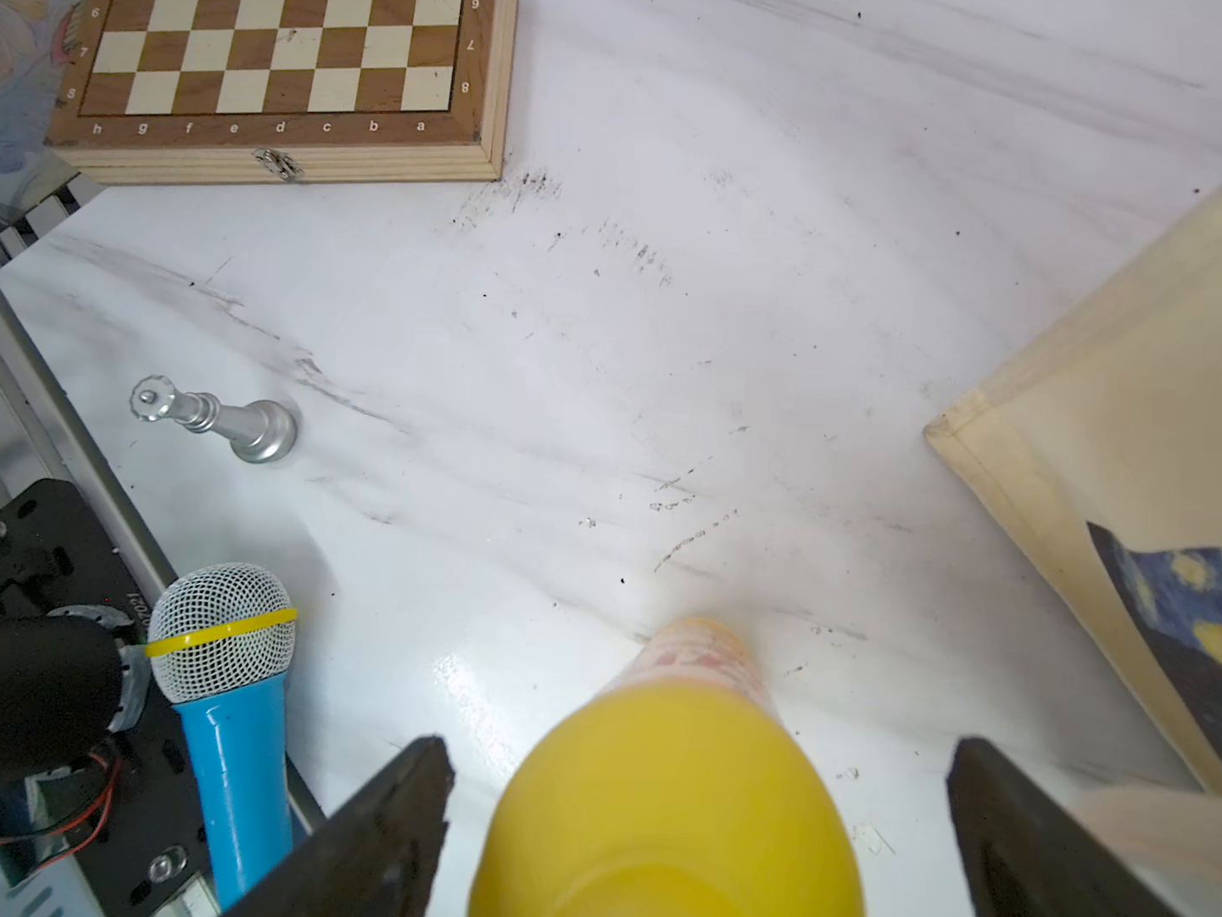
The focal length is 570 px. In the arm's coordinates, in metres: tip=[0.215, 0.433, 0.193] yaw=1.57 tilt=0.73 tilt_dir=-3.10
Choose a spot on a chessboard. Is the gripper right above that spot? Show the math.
Chessboard: pixel (281, 43)
Where the gripper would land: (700, 776)
Offset right in the picture ~ -0.239 m
Offset up in the picture ~ 0.307 m
Picture right, in the arm's axes = (cos(yaw), sin(yaw)) = (cos(1.57), sin(1.57)) = (0.001, 1.000)
Picture up, in the arm's axes = (-sin(yaw), cos(yaw)) = (-1.000, 0.001)
Move = offset right * picture right + offset up * picture up = -0.239 * (0.001, 1.000) + 0.307 * (-1.000, 0.001) = (-0.307, -0.239) m
New position = tip + move = (0.215, 0.433) + (-0.307, -0.239) = (-0.092, 0.194) m
Length of the move = sqrt((-0.307)**2 + (-0.239)**2) = 0.389 m
Lined up (within 0.02 m)? 0.389 >= 0.02, so no
